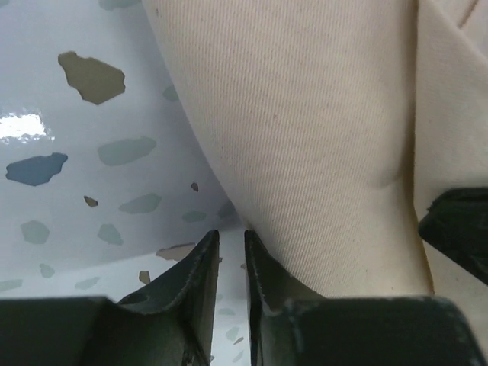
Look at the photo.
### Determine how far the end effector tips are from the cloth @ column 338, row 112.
7.6 cm

